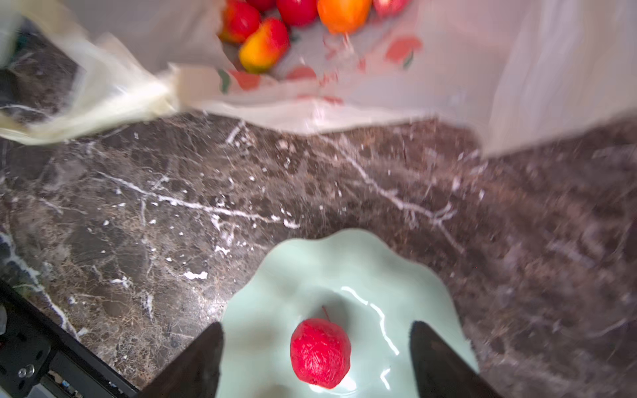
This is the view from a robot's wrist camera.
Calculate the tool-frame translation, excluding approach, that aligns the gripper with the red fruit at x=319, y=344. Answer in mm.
right 3 mm; down 106 mm
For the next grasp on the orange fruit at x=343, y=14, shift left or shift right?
right
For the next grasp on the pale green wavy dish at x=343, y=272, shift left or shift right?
right
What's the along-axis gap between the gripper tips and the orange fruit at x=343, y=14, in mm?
roughly 300 mm
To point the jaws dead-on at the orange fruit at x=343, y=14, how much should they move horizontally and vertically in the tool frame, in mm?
right 34 mm; up 165 mm
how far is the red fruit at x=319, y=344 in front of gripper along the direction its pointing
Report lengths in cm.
roughly 6 cm
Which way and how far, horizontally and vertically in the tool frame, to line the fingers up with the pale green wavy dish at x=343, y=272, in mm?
right 28 mm; down 75 mm
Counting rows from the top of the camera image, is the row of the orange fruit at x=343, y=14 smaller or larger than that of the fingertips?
smaller
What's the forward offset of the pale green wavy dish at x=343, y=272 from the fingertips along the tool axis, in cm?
roughly 12 cm
